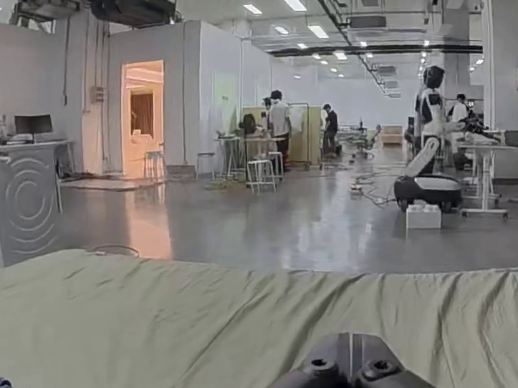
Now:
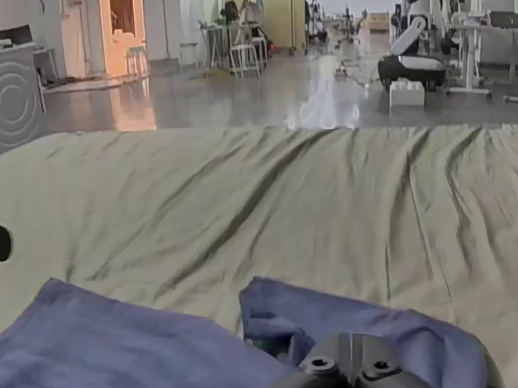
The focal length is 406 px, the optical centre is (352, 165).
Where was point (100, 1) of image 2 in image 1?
[122, 100]
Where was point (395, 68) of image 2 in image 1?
[411, 189]
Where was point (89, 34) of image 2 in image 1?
[108, 132]
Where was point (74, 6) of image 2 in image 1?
[96, 102]
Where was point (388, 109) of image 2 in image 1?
[405, 232]
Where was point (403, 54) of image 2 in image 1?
[418, 175]
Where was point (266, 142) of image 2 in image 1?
[293, 289]
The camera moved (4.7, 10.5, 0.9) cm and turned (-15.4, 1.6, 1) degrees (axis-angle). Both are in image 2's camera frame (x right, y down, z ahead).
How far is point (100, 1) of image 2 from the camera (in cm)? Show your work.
Same point in image 1: (122, 100)
Lens distortion: too large to triangulate
Depth by eye ≈ 621.5 cm
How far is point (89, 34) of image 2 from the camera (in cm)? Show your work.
Same point in image 1: (108, 132)
Lens distortion: too large to triangulate
Depth by eye ≈ 636.6 cm
